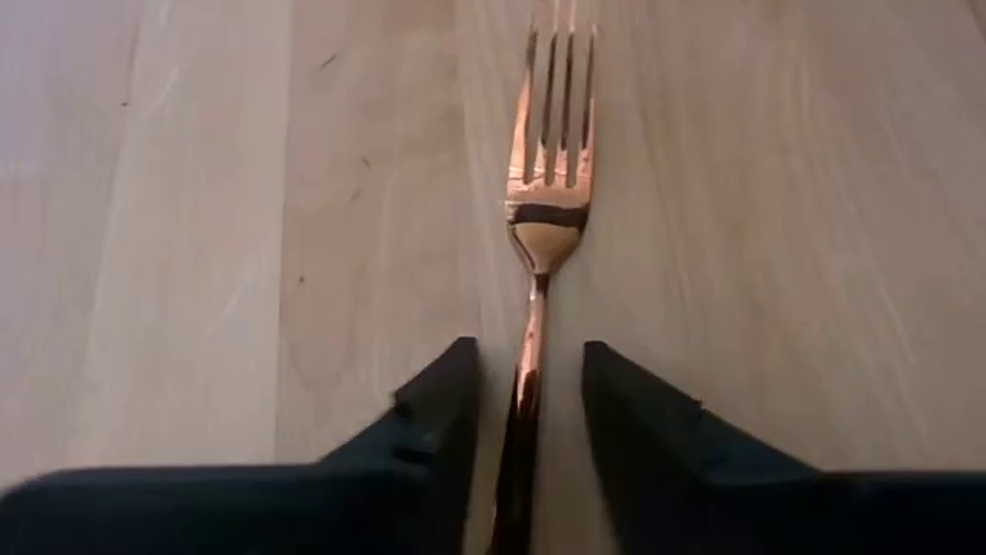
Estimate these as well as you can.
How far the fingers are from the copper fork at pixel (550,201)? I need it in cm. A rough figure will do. 4 cm
